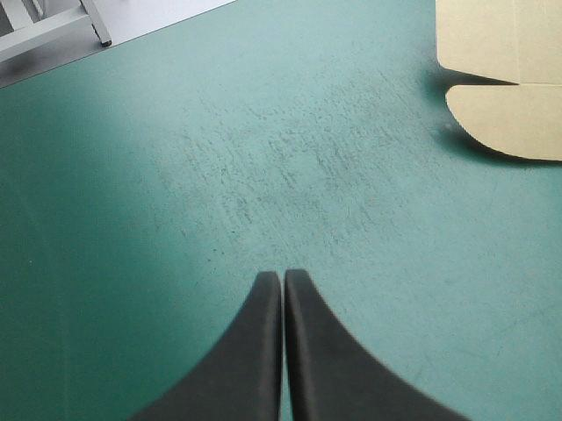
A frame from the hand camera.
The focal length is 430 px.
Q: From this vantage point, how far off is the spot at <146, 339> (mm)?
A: It's roughly 451 mm from the lens.
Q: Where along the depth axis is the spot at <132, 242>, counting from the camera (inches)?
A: Roughly 20.3 in.
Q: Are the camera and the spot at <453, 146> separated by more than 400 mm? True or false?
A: True
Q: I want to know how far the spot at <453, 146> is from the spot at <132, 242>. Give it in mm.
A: Close to 415 mm.
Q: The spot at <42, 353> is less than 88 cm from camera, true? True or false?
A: True
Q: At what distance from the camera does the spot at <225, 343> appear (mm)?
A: The camera is 81 mm from the spot at <225, 343>.
